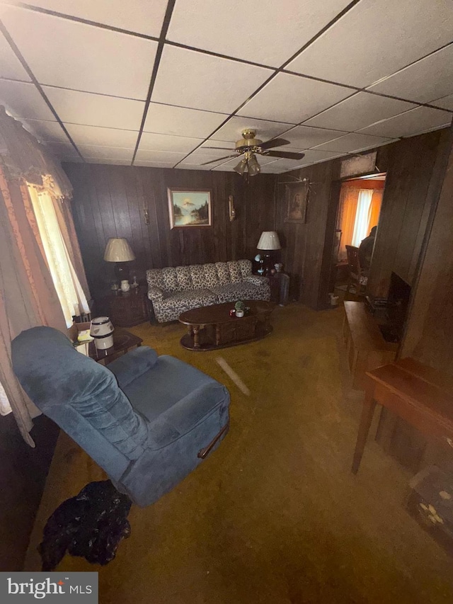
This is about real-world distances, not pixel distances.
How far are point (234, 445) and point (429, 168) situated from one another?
3456mm

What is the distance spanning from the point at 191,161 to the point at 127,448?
393 cm

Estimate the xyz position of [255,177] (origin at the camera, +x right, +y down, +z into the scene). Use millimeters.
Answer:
(588, -2554, 4969)

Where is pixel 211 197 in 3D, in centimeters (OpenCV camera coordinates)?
(-30, -205, 478)

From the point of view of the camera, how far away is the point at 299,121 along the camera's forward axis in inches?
86.5

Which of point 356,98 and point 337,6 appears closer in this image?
point 337,6

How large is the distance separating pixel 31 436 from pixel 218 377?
1674mm

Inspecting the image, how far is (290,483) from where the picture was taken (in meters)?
1.70

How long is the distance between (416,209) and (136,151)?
138 inches

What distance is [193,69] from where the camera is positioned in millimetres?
1388

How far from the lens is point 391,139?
2.83 meters

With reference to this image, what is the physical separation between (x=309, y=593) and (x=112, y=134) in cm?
378

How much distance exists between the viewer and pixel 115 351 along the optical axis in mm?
2262

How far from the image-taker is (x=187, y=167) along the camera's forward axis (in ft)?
14.1

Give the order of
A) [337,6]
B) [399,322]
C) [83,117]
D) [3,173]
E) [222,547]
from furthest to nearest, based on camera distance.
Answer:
1. [399,322]
2. [83,117]
3. [3,173]
4. [222,547]
5. [337,6]

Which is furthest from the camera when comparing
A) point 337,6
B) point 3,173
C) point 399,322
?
point 399,322

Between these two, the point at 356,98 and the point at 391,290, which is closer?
the point at 356,98

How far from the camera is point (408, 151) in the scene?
9.24 ft

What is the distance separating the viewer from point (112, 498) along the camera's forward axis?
1589mm

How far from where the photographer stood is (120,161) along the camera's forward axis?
3809mm

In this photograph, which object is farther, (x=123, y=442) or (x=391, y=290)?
(x=391, y=290)

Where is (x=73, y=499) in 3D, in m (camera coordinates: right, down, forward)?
(-0.99, 1.28, 1.57)

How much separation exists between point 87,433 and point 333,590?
4.75ft
